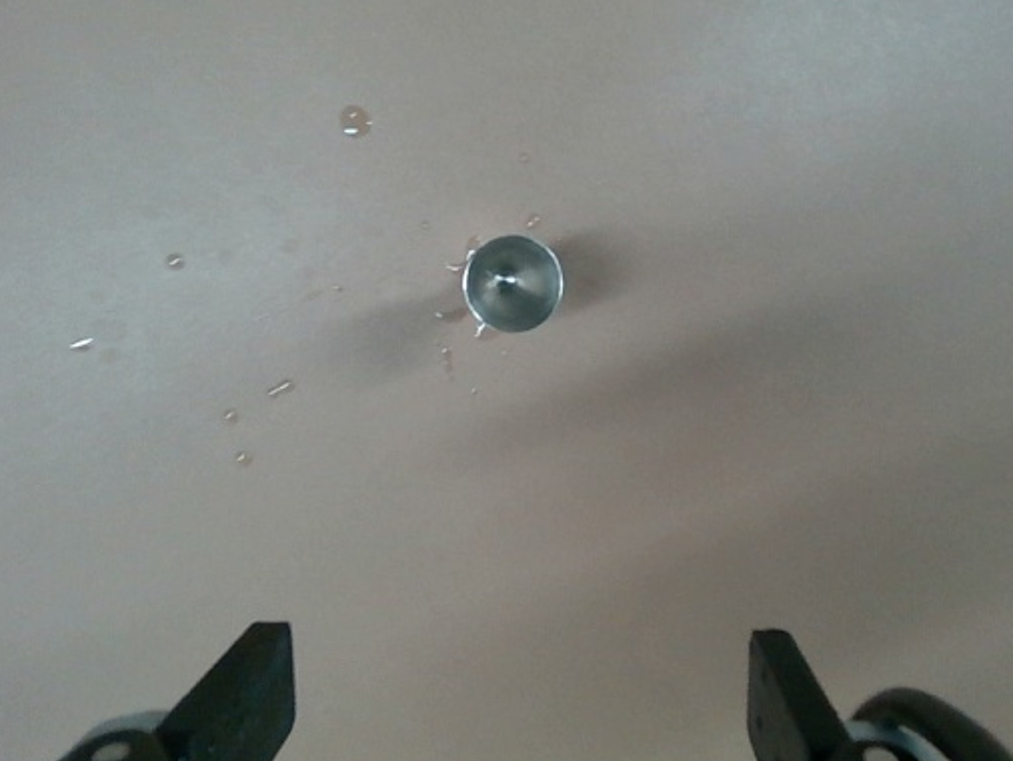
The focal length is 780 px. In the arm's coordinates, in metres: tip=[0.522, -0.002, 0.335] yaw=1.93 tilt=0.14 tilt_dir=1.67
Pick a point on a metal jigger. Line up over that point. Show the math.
Metal jigger: pixel (513, 277)
Where the gripper would land: (482, 408)
Offset right in the picture ≈ 0.015 m
Offset up in the picture ≈ 0.083 m
Picture right, in the arm's axes = (cos(yaw), sin(yaw)) = (cos(1.93), sin(1.93)) = (-0.352, 0.936)
Picture up, in the arm's axes = (-sin(yaw), cos(yaw)) = (-0.936, -0.352)
Move = offset right × picture right + offset up × picture up = 0.015 × (-0.352, 0.936) + 0.083 × (-0.936, -0.352) = (-0.083, -0.015) m
Target = tip + move = (0.522, -0.002) + (-0.083, -0.015) = (0.439, -0.017) m
Distance to move = √((-0.083)² + (-0.015)²) = 0.084 m
Lined up before moving (within 0.02 m)? 0.084 ≥ 0.02, so no
